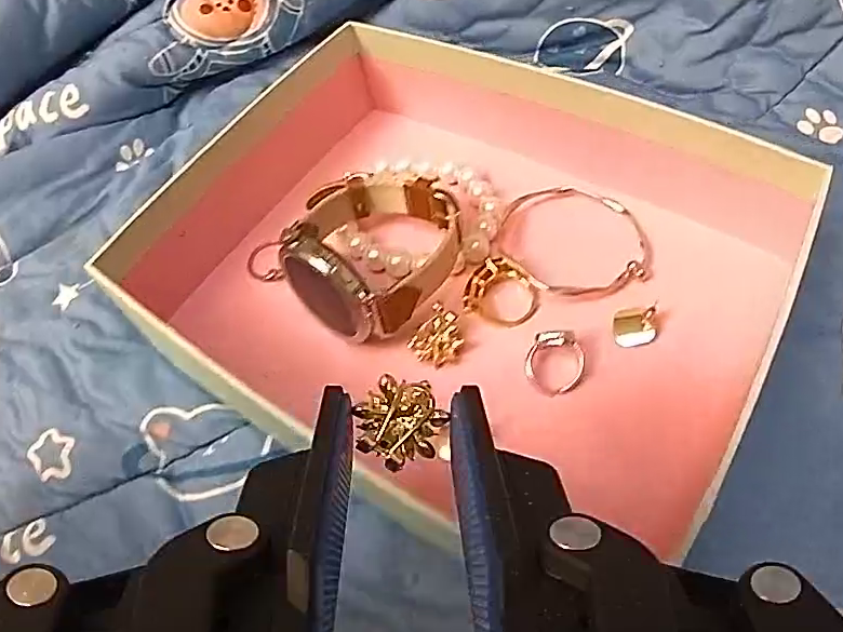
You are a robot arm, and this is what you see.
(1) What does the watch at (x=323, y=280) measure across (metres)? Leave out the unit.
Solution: 0.063
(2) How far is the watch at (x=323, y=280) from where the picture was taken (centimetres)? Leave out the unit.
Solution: 20.7
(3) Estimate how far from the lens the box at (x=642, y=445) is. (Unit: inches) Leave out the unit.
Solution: 7.3
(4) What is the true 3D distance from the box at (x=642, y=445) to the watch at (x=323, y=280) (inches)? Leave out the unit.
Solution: 4.4
